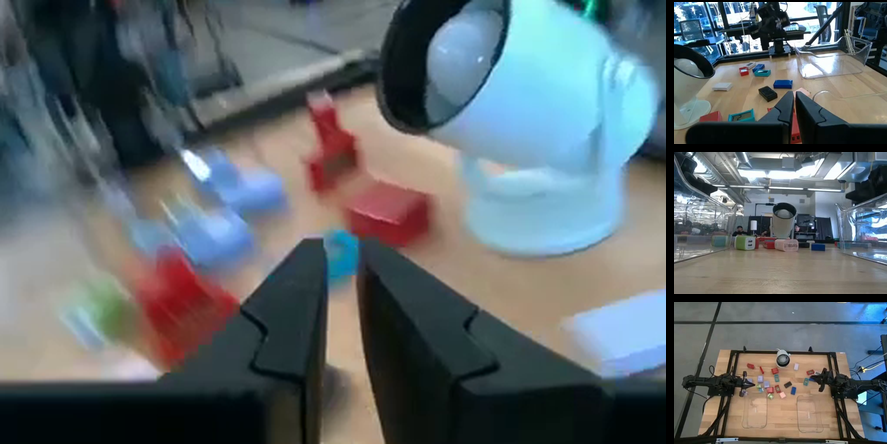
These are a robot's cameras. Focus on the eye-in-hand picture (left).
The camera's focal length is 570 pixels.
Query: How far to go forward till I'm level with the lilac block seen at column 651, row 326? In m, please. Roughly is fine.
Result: 0.14 metres
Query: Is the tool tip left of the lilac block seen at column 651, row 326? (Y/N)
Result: Y
